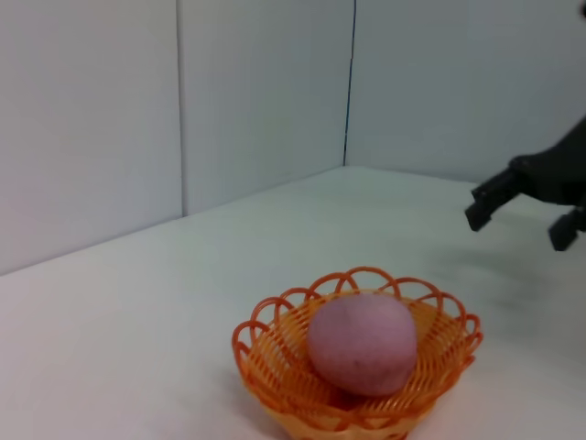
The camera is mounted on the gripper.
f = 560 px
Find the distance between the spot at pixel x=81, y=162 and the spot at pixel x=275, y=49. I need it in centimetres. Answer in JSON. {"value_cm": 29.2}
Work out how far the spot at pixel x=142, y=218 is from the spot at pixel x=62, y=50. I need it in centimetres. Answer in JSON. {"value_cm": 17.9}
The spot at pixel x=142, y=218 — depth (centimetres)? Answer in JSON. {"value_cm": 56.8}
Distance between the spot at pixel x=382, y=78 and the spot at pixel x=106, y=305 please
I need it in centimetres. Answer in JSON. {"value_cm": 56.4}
